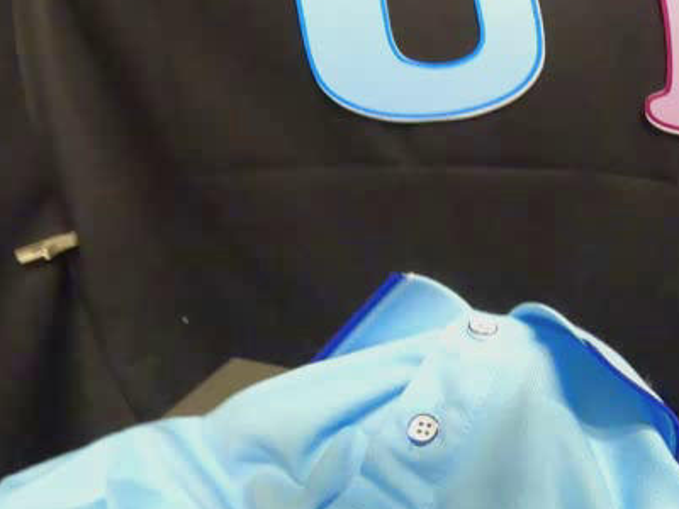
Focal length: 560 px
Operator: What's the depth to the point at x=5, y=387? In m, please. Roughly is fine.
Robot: 0.74 metres
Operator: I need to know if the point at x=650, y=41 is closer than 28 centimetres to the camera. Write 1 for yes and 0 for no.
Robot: 0
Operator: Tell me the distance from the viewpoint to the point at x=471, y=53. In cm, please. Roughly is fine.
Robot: 62 centimetres
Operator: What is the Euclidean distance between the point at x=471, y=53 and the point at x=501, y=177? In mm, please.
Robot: 181 millimetres
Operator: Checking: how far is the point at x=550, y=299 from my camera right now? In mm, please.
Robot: 693 millimetres
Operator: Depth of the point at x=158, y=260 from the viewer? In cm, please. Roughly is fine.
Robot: 86 centimetres
